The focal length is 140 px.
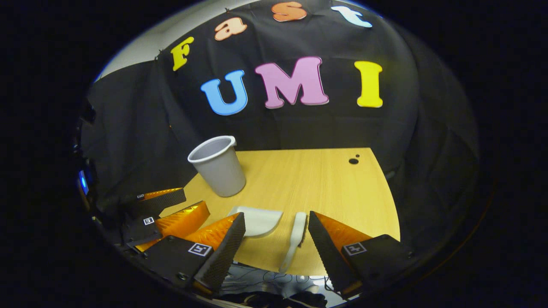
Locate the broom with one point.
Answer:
(295,239)

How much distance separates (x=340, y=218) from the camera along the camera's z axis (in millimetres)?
398

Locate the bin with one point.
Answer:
(218, 167)

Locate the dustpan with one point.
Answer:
(257, 221)
